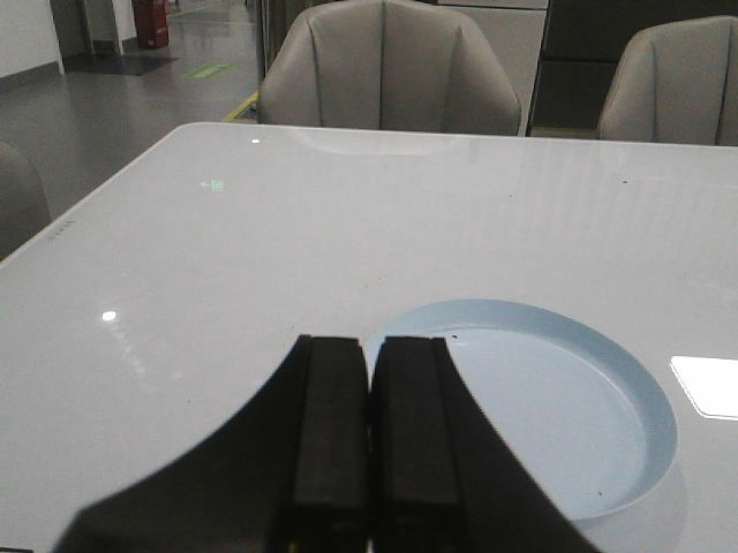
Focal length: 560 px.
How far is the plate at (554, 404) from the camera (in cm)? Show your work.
True size ~ 19.0 cm
Edge pixels: (431, 304), (659, 482)
Apparent size = sqrt((659 - 431)**2 + (482 - 304)**2) = 289 px
Depth = focal length * true size / apparent size = 560 * 19.0 / 289 = 36.8 cm
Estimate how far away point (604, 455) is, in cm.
31.9
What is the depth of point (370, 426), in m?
0.096
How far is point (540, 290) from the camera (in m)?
0.475
